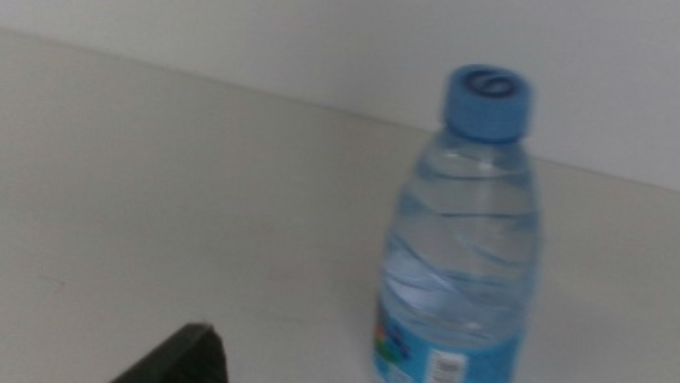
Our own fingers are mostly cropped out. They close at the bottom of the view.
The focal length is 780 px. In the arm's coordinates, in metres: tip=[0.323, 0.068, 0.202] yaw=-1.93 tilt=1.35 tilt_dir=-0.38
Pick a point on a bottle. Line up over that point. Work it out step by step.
Bottle: at (458, 264)
Going straight down, the gripper lands: below the picture
Gap right in the picture: about 0.018 m
Gap up in the picture: about 0.146 m
Picture right, in the arm's axes = (cos(yaw), sin(yaw)) = (cos(-1.93), sin(-1.93)) = (-0.352, -0.936)
Picture up, in the arm's axes = (-sin(yaw), cos(yaw)) = (0.936, -0.352)
Move = gap right * picture right + gap up * picture up = 0.018 * (-0.352, -0.936) + 0.146 * (0.936, -0.352) = (0.130, -0.068) m
Goal = tip + move = (0.323, 0.068) + (0.130, -0.068) = (0.453, 0.000) m
Length of the move = sqrt(0.130^2 + (-0.068)^2) = 0.147 m
Lined up before the move (within 0.02 m)? 0.147 >= 0.02, so no
